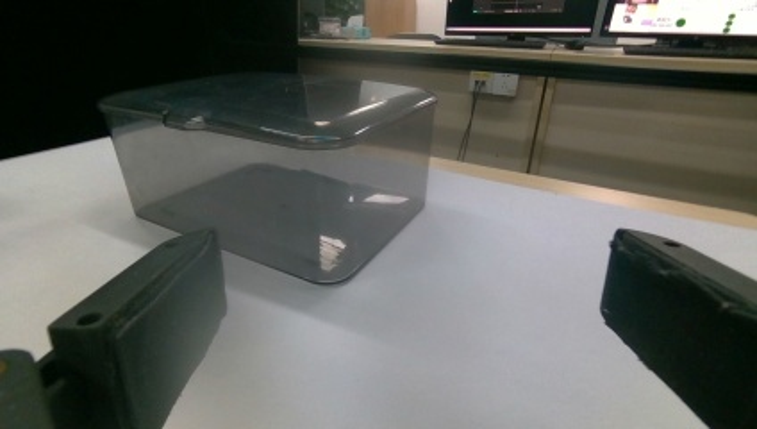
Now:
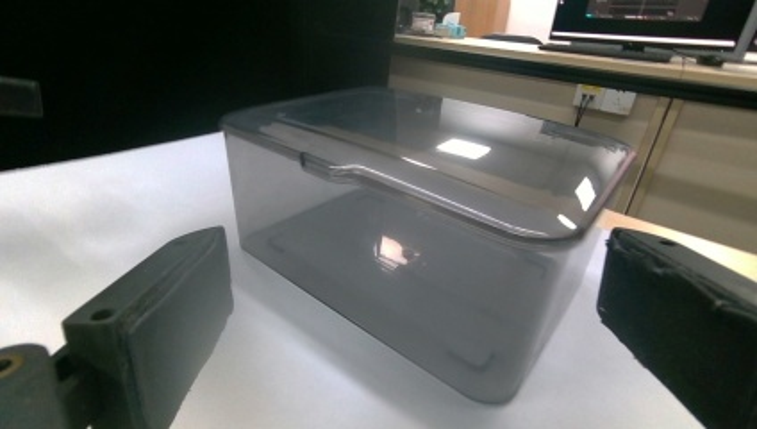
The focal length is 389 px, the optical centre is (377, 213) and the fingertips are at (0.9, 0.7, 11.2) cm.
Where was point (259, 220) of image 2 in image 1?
[151, 190]
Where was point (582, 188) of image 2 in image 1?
[366, 108]
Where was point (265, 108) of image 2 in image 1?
[143, 90]
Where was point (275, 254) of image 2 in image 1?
[168, 217]
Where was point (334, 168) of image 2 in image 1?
[188, 122]
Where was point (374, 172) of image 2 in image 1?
[216, 119]
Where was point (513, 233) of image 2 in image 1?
[298, 141]
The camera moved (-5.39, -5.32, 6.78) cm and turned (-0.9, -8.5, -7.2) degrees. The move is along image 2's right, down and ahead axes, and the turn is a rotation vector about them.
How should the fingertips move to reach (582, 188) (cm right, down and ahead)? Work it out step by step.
Same point in image 1: (366, 108)
Lens distortion: small
Without the rotation = (366, 108) rotated by (0.9, 8.5, 7.2) degrees = (438, 103)
Disparity in x = 438 − 582 = -144 px
Pixels from centre = 438 − 377 = 61 px
Depth = (focal length × move right − pixels from centre × move ahead) / disparity = (389 × (-5.39) − 61 × 6.78) / (-144) = (-2096.71 − 413.58) / (-144) = -2510.29 / (-144) = 17.4 cm
Right of the camera = (x − centre x) × depth / focal length = (582 − 377) × 17.4 / 389 = 9.2 cm
Down from the camera = (y − centre y) × depth / focal length = (188 − 213) × 17.4 / 389 = -1.1 cm
From the fingertips = (right, down, depth) − fingertips = (9.2, -1.1, 17.4) − (0.9, 0.7, 11.2) = (8.3, -1.8, 6.2) cm
Would the fingertips close on that exact spot? no
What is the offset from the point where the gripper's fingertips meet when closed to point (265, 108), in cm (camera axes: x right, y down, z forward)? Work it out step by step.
Same point in image 1: (143, 90)
Lens distortion: small
Without the rotation = (143, 90) rotated by (0.9, 8.5, 7.2) degrees = (230, 69)
Disparity in y = 69 − 108 = -39 px
Pixels from centre = 69 − 213 = -144 px
Depth = (focal length × move down − pixels from centre × move ahead) / disparity = (389 × (-5.32) − (-144) × 6.78) / (-39) = (-2069.48 − (-976.32)) / (-39) = -1093.16 / (-39) = 28.0 cm
Right of the camera = (x − centre x) × depth / focal length = (265 − 377) × 28.0 / 389 = -8.1 cm
Down from the camera = (y − centre y) × depth / focal length = (108 − 213) × 28.0 / 389 = -7.6 cm
From the fingertips = (right, down, depth) − fingertips = (-8.1, -7.6, 28.0) − (0.9, 0.7, 11.2) = (-9.0, -8.3, 16.8) cm
Would the fingertips close on that exact spot? no
